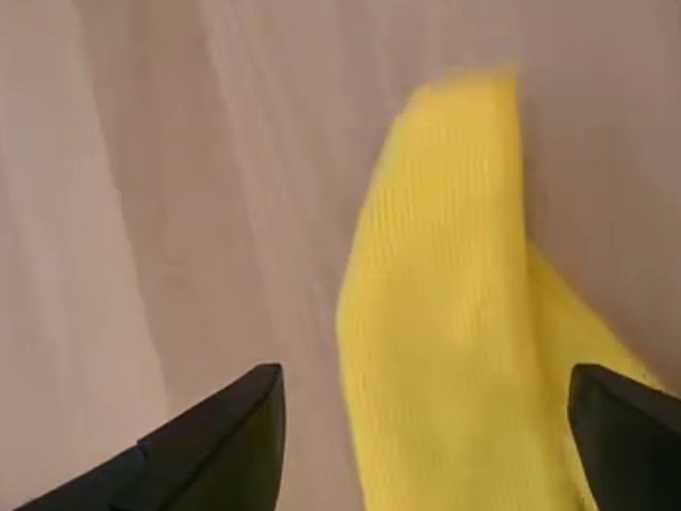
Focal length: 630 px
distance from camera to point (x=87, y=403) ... 236 mm.
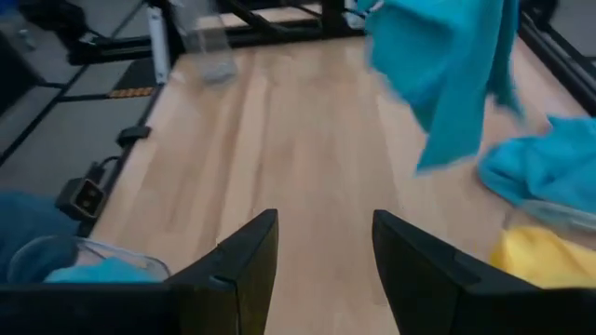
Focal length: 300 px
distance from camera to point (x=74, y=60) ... 723 mm.
